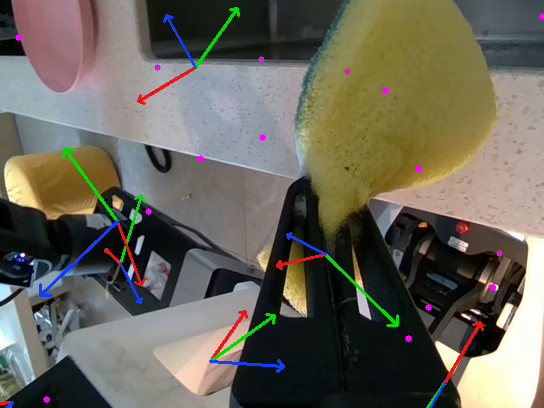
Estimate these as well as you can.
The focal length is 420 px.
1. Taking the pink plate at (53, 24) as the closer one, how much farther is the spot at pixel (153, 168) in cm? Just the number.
157.0
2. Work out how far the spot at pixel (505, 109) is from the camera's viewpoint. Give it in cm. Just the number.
25.1
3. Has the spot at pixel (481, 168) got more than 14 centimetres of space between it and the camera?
Yes
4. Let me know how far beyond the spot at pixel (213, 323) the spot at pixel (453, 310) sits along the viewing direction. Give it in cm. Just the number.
53.8
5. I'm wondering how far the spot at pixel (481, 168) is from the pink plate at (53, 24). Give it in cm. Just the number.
59.2
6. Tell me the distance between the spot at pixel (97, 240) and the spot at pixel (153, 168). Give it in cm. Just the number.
163.8
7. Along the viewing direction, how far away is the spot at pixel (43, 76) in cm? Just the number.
60.9
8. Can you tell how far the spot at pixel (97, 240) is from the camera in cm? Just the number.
58.5
